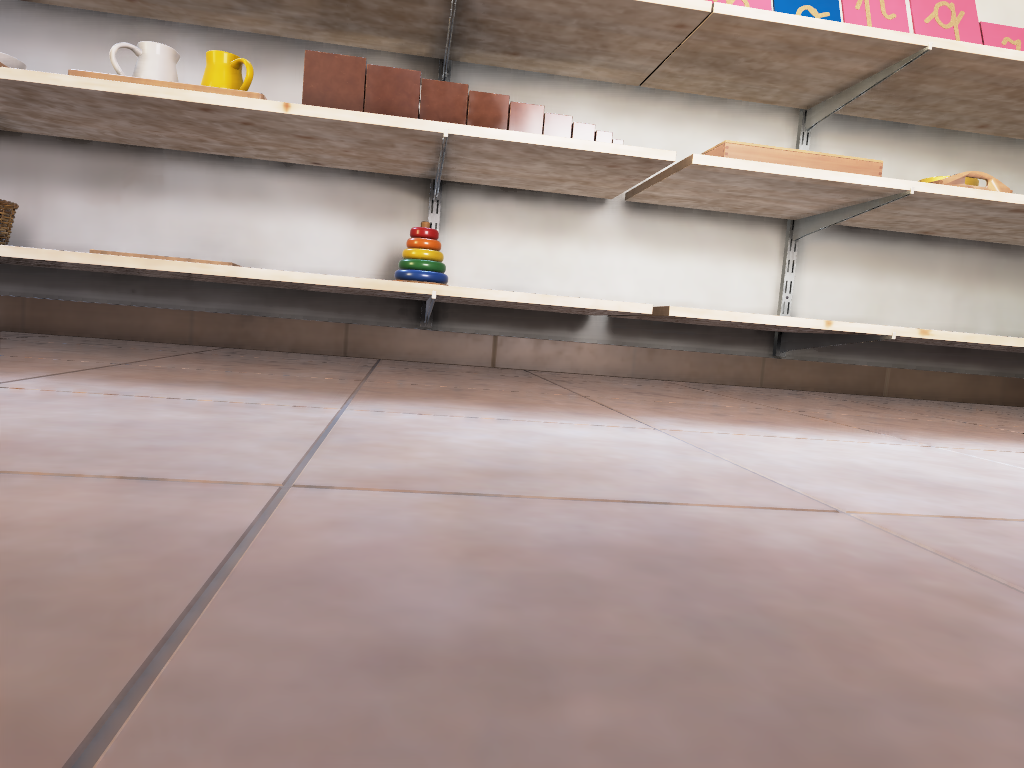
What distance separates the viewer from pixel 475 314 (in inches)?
63.75

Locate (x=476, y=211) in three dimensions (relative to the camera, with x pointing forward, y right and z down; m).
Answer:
(1.599, -0.080, -0.389)

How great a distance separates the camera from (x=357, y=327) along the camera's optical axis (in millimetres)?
1577

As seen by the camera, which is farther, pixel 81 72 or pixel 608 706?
pixel 81 72

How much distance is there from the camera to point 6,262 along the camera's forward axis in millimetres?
1356

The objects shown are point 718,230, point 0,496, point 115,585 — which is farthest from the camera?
point 718,230

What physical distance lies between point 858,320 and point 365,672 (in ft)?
5.969

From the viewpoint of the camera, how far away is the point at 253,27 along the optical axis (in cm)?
145.4

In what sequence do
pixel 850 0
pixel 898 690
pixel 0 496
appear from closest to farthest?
pixel 898 690 → pixel 0 496 → pixel 850 0

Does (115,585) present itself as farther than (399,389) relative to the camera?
No

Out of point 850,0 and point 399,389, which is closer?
point 399,389

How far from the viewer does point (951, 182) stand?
4.488ft

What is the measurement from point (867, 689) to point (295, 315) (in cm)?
149.6

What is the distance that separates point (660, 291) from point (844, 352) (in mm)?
500

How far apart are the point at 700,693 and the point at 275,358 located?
1262 millimetres

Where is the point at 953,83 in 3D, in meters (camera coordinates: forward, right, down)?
(1.442, 0.898, -0.611)

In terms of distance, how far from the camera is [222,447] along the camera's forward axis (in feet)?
1.549

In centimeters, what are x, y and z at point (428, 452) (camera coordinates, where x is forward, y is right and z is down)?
(51.6, -6.1, 5.0)

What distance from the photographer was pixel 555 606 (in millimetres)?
247

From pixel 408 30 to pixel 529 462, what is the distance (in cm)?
119.2

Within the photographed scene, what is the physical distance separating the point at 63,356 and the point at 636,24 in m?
1.103

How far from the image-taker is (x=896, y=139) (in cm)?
172.7

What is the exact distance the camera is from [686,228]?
167.2cm
